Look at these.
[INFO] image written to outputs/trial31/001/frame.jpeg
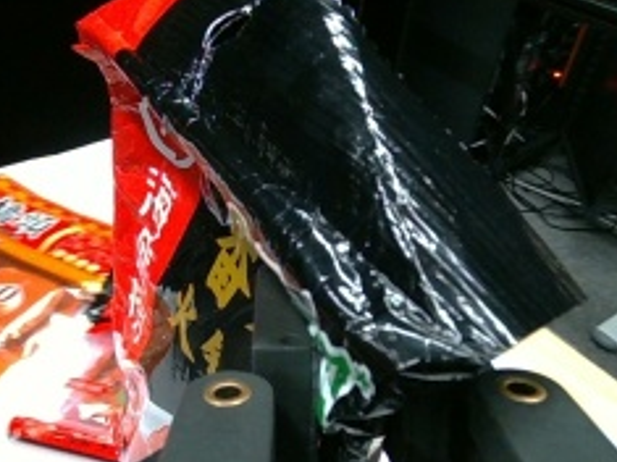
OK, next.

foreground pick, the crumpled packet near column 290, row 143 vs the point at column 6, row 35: The crumpled packet near column 290, row 143
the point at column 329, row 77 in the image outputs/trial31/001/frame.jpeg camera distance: 3.5 in
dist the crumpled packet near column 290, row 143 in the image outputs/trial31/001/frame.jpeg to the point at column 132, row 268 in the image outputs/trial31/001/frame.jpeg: 3.8 in
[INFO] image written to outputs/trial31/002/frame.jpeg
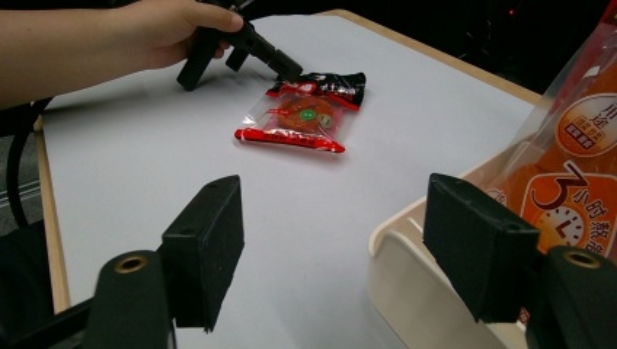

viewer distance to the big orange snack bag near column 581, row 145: 6.8 in
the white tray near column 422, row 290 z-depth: 5.7 in
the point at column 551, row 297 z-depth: 2.3 in
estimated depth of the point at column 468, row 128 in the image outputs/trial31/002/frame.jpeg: 14.1 in
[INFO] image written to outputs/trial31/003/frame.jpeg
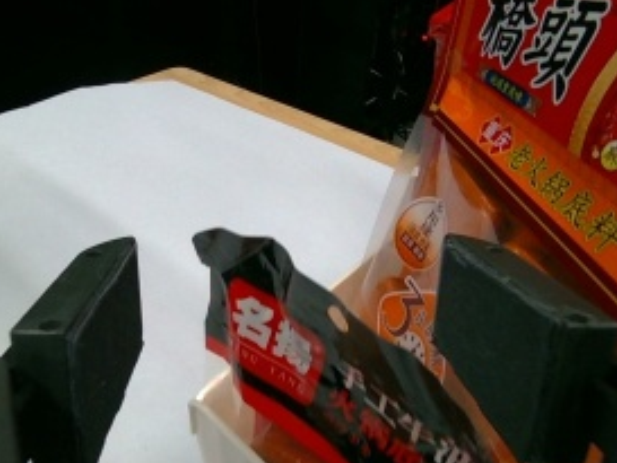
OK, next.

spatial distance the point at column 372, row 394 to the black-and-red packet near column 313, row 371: 0.8 in
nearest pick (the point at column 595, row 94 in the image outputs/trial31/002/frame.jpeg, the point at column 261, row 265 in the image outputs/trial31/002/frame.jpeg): The point at column 595, row 94 in the image outputs/trial31/002/frame.jpeg
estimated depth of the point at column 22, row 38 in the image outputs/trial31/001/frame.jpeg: 43.0 in
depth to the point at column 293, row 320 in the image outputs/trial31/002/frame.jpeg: 8.0 in
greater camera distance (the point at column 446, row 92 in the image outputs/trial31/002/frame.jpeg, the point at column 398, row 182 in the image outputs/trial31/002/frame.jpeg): The point at column 446, row 92 in the image outputs/trial31/002/frame.jpeg
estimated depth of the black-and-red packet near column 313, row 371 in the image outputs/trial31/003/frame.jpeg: 6.0 in
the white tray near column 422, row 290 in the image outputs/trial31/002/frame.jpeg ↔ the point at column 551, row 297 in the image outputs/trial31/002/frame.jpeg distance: 3.6 in
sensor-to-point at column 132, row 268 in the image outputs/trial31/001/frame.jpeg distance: 6.5 in
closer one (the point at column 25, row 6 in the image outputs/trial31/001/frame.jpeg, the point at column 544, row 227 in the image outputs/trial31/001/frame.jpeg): The point at column 25, row 6 in the image outputs/trial31/001/frame.jpeg
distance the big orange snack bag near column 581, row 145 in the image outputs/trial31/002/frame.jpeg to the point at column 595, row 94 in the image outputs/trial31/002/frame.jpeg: 1.2 in
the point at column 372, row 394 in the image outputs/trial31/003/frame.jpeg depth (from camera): 5.6 in
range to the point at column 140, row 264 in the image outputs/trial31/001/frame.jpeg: 6.4 in
